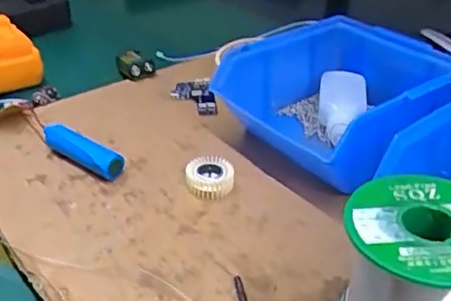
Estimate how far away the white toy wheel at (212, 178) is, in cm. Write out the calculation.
Opposite edges: (184, 178), (234, 178)
True span ~ 3.3 cm
Span in the image = 234 - 184 = 50 px
Focal length ~ 590 px
Distance from the camera = focal length * true span / span in the image = 590 * 3.3 / 50 = 38.9 cm
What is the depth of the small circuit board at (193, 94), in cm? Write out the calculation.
Opposite edges: (170, 96), (215, 96)
True span ~ 3.8 cm
Span in the image = 215 - 170 = 45 px
Distance from the camera = focal length * true span / span in the image = 590 * 3.8 / 45 = 49.8 cm
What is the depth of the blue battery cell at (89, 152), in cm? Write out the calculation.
Opposite edges: (43, 131), (122, 171)
True span ~ 6.3 cm
Span in the image = sqrt((122 - 43)**2 + (171 - 131)**2) = 89 px
Distance from the camera = focal length * true span / span in the image = 590 * 6.3 / 89 = 41.8 cm
